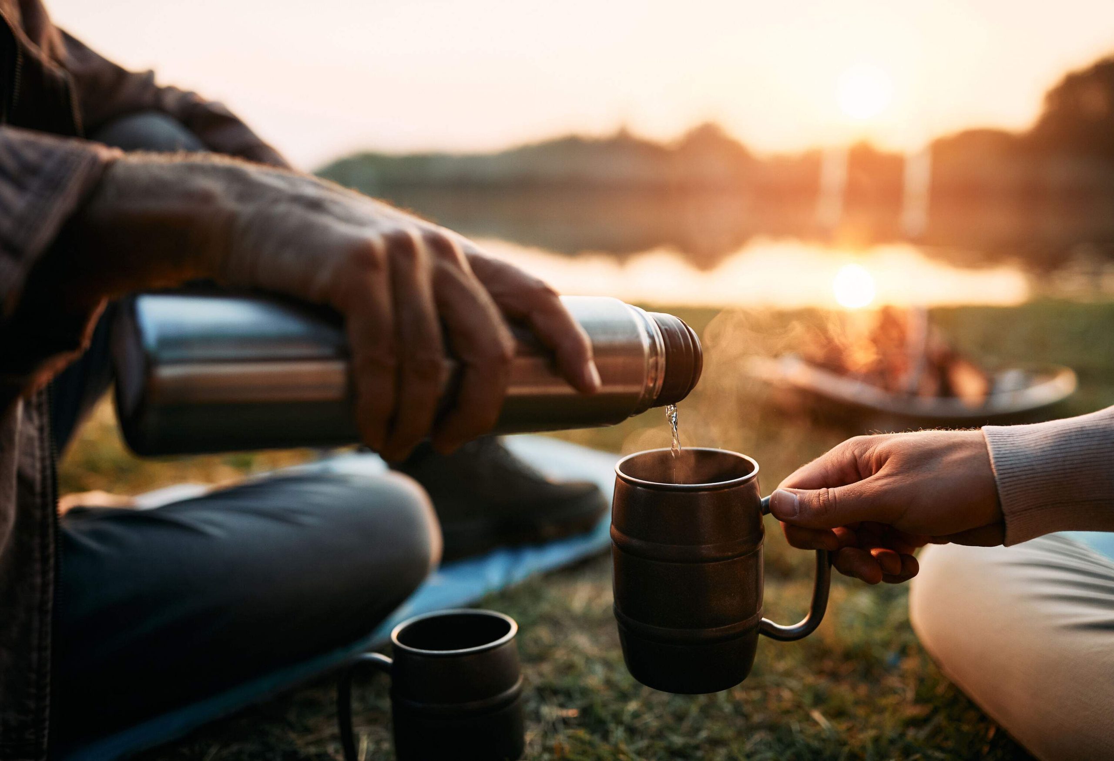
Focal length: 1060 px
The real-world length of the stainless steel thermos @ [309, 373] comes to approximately 23.6 centimeters.
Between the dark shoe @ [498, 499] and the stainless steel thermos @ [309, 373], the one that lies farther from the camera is the dark shoe.
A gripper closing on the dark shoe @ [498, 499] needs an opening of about 10.3 centimeters.
